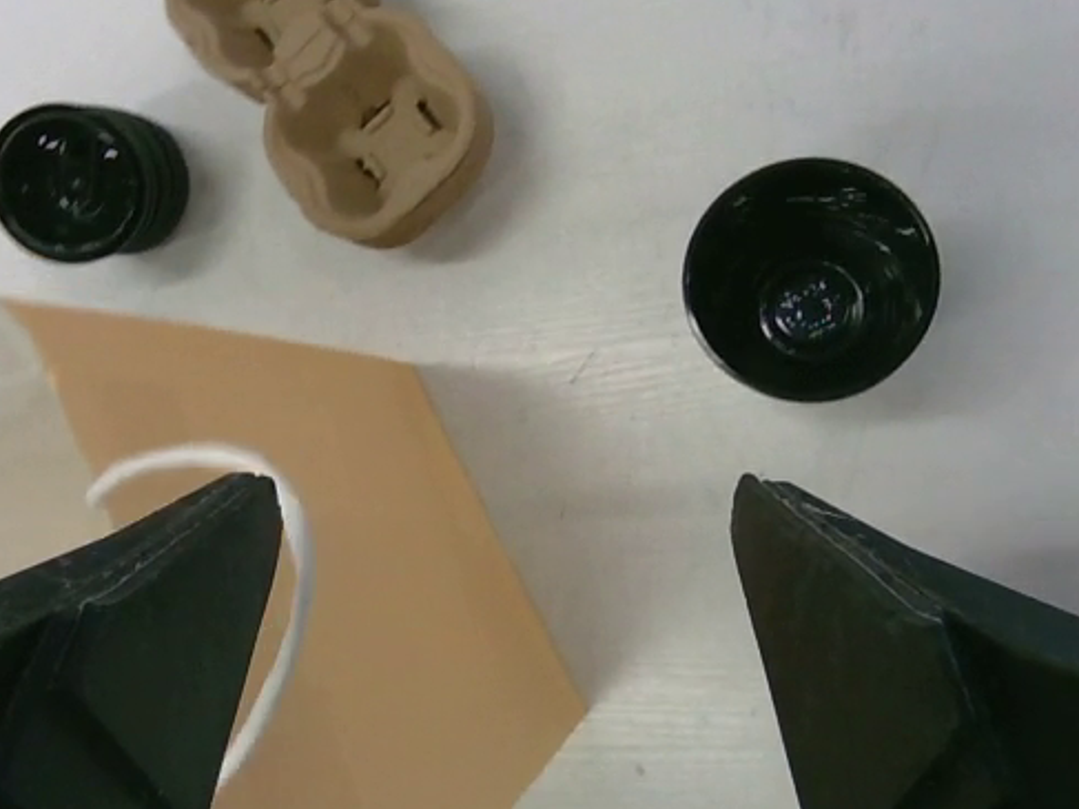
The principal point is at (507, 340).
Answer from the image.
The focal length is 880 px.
(1) Using a camera-centered coordinate system with x right, y down, z forward, where is the brown cup carrier, in m?
Solution: -0.073, -0.121, 0.482
(2) What is the camera-relative position of the lidless black cup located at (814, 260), in m, with the axes x right, y down, z forward?
Solution: 0.128, -0.033, 0.363
